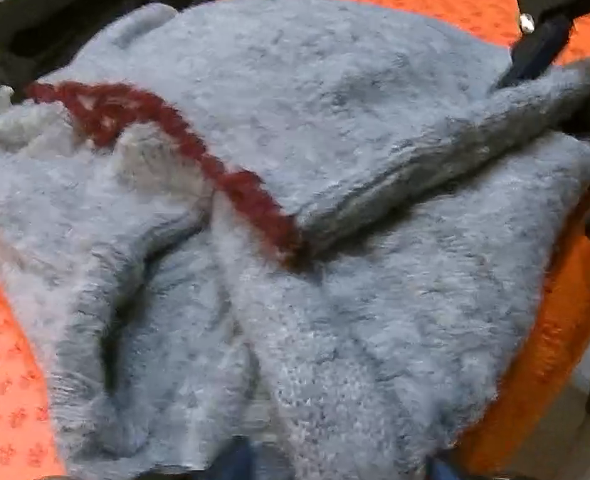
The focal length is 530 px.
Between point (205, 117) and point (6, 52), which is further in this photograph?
point (6, 52)

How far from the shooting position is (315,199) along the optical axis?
0.546ft

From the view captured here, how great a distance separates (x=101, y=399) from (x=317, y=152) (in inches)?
4.69

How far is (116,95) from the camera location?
0.30 meters

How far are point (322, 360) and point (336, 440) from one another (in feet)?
0.07

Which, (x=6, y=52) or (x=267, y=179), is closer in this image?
(x=267, y=179)

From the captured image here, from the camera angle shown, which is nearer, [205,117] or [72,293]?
[72,293]

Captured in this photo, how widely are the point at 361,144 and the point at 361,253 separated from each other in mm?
52

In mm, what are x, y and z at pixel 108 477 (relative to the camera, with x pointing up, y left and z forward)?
(-67, 56, 139)

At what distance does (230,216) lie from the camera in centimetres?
19.9

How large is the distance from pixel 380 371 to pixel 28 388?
0.18 m

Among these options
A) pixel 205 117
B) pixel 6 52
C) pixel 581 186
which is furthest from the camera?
pixel 6 52

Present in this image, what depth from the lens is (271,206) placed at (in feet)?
0.57

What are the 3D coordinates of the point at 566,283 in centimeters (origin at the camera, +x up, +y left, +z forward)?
(-1.4, -10.2, 18.4)

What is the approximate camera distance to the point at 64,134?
35.2cm

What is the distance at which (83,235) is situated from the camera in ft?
0.76

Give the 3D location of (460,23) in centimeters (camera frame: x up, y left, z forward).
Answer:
(18.2, -13.0, 40.1)

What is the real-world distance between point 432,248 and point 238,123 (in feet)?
0.36

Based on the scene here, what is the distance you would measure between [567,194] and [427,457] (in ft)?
0.36

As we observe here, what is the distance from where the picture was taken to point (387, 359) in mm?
140

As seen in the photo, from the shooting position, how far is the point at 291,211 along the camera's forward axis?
0.17 metres

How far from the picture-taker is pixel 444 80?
245 millimetres

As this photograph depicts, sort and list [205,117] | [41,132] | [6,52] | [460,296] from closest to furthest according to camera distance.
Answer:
[460,296] < [205,117] < [41,132] < [6,52]
